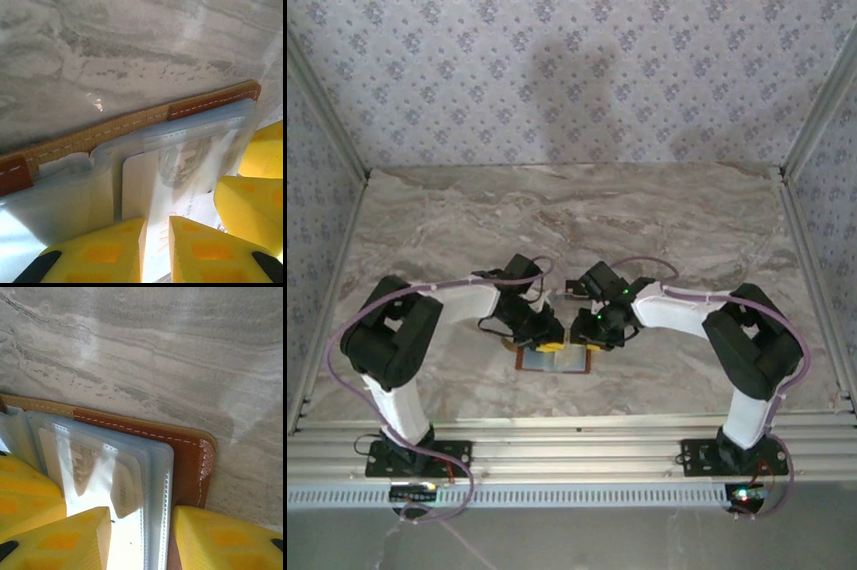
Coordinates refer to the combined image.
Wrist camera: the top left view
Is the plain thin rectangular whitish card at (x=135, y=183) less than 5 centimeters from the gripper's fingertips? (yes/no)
Yes.
